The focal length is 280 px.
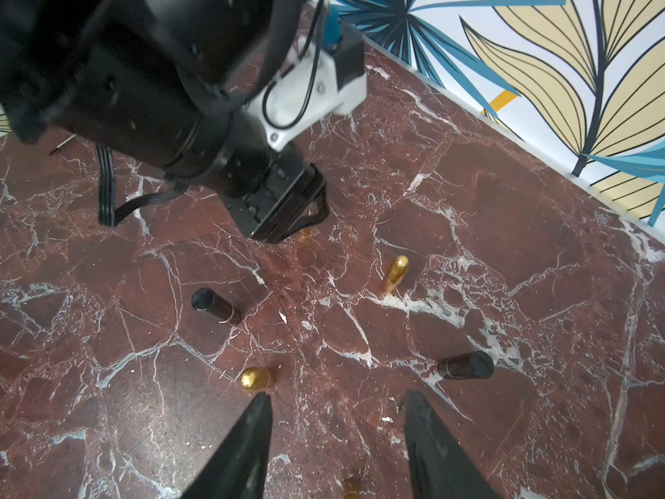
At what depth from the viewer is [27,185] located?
379mm

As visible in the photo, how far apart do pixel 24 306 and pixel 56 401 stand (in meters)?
0.113

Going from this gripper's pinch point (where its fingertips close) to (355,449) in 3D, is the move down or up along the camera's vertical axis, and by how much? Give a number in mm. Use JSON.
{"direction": "down", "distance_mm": 128}

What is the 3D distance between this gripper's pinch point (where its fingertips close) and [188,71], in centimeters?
13.7

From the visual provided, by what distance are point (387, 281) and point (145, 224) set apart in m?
0.309

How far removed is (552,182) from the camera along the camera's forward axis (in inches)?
15.43

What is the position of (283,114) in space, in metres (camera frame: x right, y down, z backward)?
(-0.034, -0.086, -0.191)

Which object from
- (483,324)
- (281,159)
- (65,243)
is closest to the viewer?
(281,159)

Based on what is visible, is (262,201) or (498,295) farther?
(498,295)

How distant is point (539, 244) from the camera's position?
0.355 m

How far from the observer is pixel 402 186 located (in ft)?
1.268

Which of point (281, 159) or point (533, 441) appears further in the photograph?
point (533, 441)

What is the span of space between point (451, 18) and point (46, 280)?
24.78 inches

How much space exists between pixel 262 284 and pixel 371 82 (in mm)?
359

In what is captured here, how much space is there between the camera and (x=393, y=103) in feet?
1.469

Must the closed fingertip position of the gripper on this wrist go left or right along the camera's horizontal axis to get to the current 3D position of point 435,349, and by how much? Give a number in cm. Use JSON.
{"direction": "right", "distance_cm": 11.1}

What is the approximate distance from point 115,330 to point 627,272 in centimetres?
60.5

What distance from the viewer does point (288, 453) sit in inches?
10.53

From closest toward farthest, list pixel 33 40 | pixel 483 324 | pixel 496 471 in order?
1. pixel 33 40
2. pixel 496 471
3. pixel 483 324

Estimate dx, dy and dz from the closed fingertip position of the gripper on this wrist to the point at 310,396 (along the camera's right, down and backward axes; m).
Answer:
(-0.024, 0.089, -0.191)

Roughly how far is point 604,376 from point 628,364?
0.034 metres

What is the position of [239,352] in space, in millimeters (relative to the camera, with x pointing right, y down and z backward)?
(-100, 102, -302)

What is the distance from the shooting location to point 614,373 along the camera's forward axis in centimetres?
29.8

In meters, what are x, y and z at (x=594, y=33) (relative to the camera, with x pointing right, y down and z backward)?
(0.305, -0.233, -0.317)

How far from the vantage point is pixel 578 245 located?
1.166 feet

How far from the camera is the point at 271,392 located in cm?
28.7

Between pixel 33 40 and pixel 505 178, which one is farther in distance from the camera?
pixel 505 178
